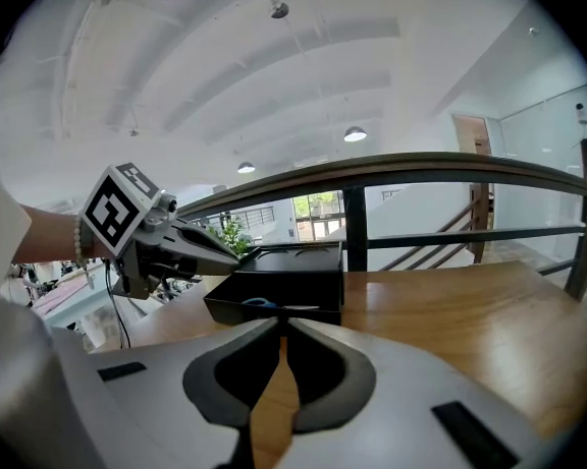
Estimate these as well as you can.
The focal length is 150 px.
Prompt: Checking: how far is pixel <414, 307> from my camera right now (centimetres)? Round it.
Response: 22 centimetres.

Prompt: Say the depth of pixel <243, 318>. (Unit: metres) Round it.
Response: 0.24 metres.

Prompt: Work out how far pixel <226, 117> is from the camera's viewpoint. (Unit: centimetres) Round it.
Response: 367 centimetres.

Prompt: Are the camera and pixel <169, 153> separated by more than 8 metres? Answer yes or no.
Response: No.

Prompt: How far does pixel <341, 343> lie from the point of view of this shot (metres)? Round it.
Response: 0.06 metres.

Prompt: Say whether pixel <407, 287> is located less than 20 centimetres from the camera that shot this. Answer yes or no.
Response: No.

